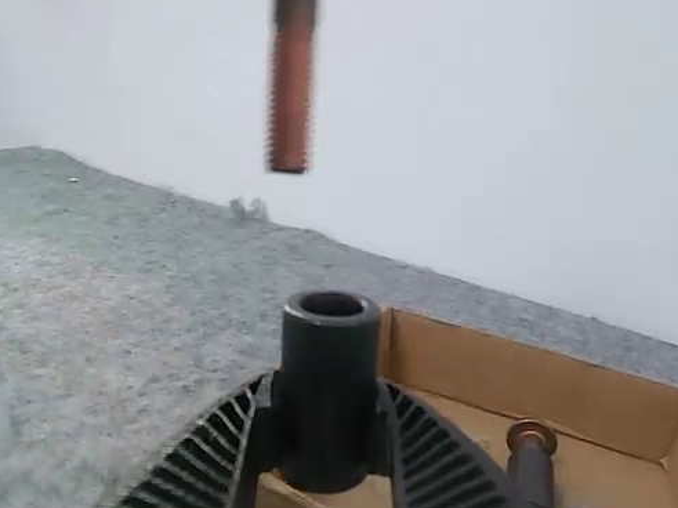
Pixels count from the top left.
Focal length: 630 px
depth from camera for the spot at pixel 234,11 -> approx. 46.7 cm
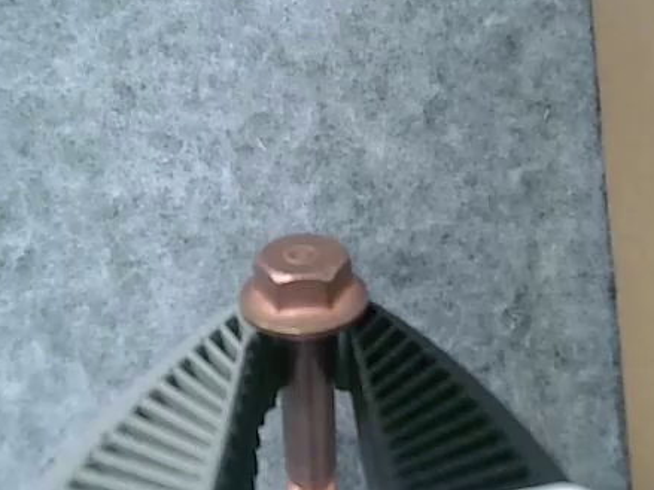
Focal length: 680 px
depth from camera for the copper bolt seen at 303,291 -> approx. 10.8 cm
